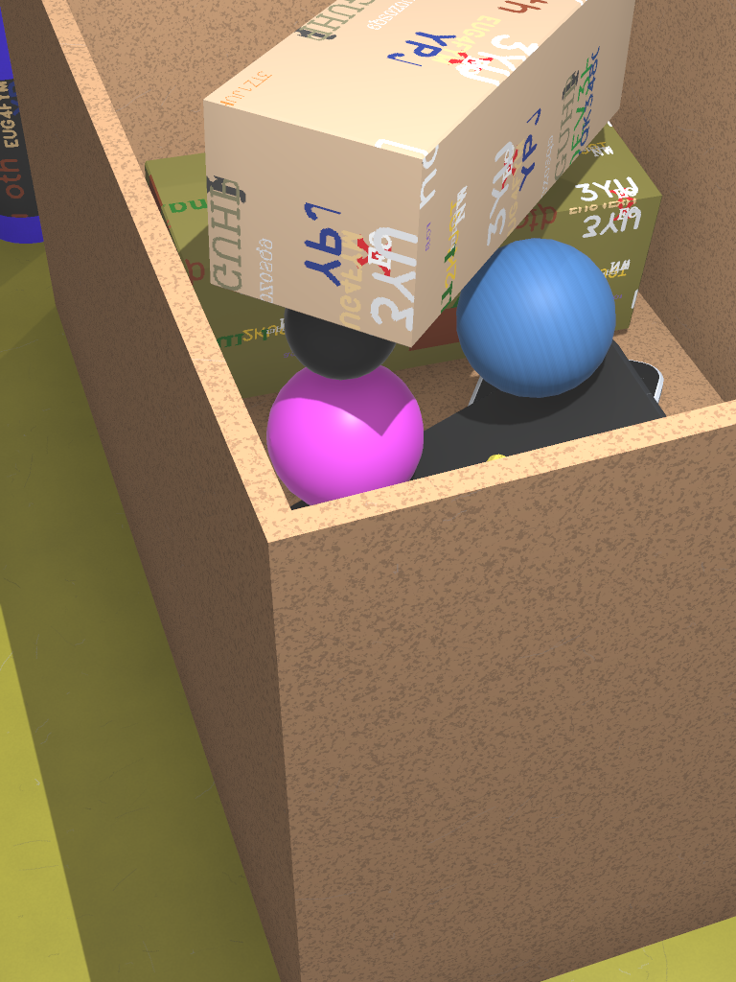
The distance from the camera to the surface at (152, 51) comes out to 63.7 cm.
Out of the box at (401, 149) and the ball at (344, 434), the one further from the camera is the ball.
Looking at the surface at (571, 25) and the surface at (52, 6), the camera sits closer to the surface at (52, 6).
